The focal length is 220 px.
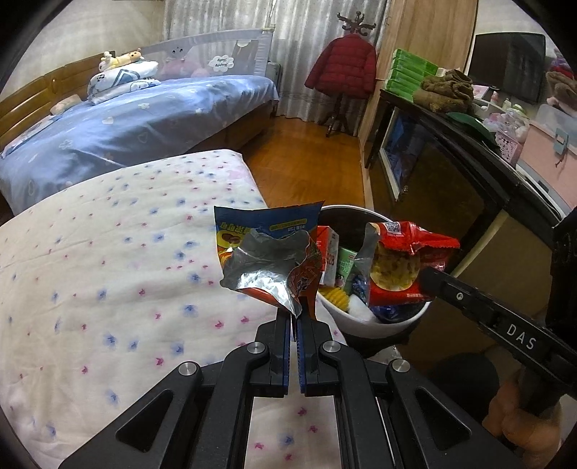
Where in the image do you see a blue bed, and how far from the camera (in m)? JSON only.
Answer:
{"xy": [144, 119], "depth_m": 0.485}

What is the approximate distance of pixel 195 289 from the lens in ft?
0.599

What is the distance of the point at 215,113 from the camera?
844 mm

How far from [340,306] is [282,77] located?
249.8cm

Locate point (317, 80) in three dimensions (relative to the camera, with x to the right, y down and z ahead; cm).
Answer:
(24.2, -160.2, 169.1)

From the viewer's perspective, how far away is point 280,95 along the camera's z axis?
6.751ft

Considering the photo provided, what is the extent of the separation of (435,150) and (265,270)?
56.1cm

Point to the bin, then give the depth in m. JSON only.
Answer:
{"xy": [375, 325], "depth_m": 0.200}

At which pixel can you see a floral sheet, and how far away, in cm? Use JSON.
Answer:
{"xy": [108, 260], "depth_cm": 18.1}

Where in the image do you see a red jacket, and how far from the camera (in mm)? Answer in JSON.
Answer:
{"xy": [344, 69], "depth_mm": 1502}

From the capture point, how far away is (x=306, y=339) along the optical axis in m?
0.084

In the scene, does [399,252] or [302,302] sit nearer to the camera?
[302,302]

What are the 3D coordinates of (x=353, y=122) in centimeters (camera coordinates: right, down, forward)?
(66.4, -135.2, 208.1)

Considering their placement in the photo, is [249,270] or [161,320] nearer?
[249,270]

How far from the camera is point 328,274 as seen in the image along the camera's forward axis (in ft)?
1.029

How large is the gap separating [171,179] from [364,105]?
2301mm

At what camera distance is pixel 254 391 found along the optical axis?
0.066 m

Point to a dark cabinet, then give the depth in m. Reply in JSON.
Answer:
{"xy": [451, 173], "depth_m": 0.366}

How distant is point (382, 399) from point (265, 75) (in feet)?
6.579

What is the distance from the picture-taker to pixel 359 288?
340 millimetres

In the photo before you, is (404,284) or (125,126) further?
(125,126)

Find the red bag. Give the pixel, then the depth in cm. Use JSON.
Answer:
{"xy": [400, 267], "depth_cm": 15.2}

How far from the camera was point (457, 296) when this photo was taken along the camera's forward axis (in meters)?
0.115
